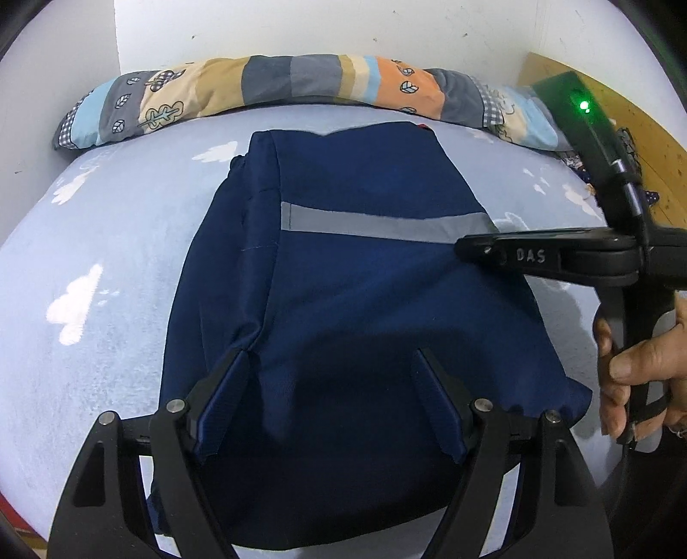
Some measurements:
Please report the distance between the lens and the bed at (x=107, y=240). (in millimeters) about 220 mm
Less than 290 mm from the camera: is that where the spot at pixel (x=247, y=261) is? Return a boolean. true
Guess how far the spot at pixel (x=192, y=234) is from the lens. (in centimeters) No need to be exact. about 23 cm
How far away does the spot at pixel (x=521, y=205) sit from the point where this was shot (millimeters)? about 301 mm
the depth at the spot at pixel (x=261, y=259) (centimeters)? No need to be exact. about 13 cm
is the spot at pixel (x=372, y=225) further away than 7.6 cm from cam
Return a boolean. true
